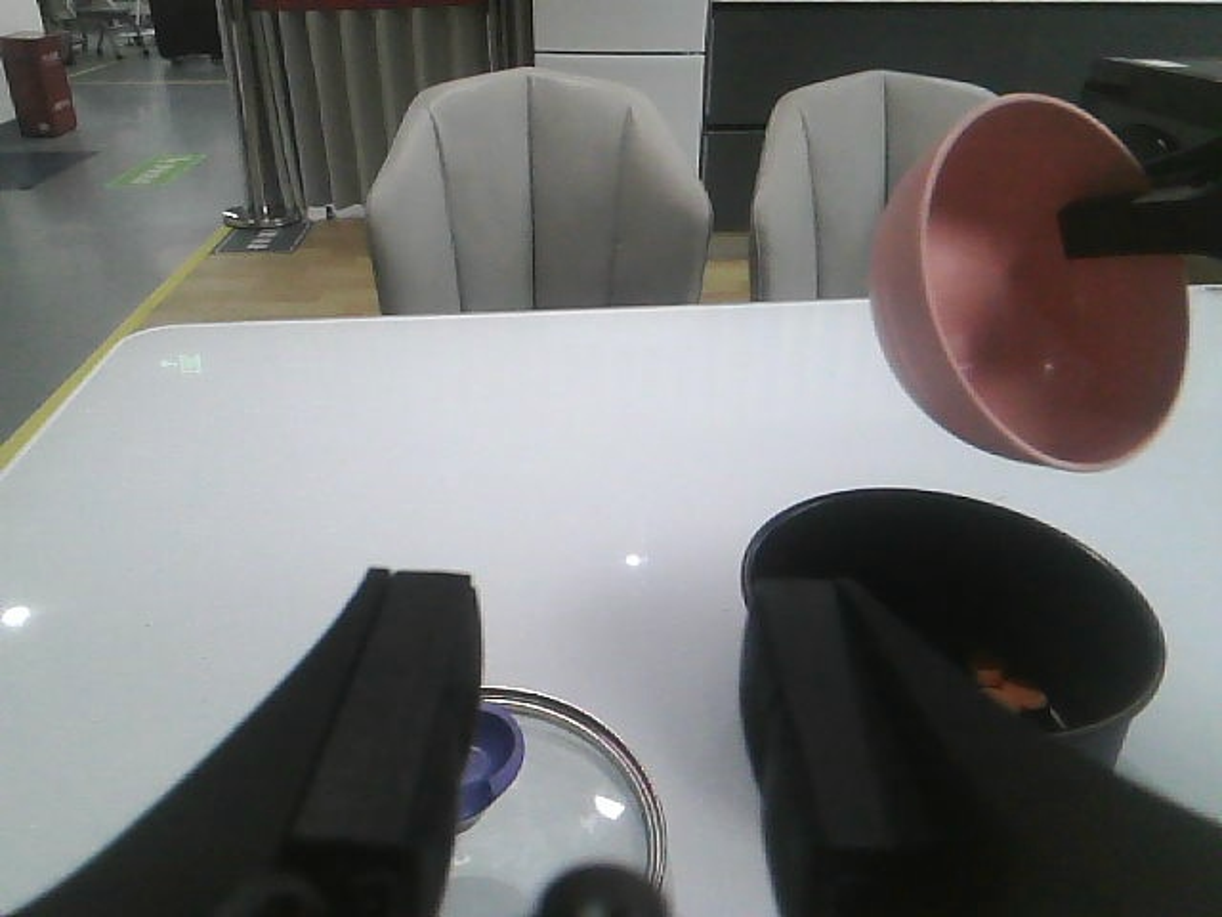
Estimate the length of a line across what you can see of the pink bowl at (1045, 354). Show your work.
Physical size ≈ 12.7 cm
Edge pixels: (916, 166), (1161, 420)
Apparent size = √((1161 - 916)² + (420 - 166)²) = 353 px
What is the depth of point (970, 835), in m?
0.072
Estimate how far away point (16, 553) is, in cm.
57.3
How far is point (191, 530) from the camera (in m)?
0.597
